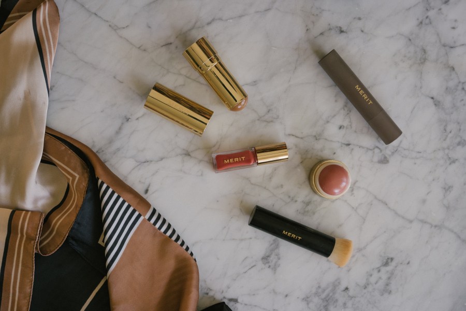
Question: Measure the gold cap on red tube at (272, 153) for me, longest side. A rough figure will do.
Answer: Maybe 32 mm.

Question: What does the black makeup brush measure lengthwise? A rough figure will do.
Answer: It comes to about 113 mm.

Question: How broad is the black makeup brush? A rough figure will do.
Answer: Maybe 21 mm.

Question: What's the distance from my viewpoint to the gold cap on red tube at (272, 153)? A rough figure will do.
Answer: Looks like 443 mm.

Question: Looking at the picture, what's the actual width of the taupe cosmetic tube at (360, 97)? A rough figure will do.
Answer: Maybe 22 mm.

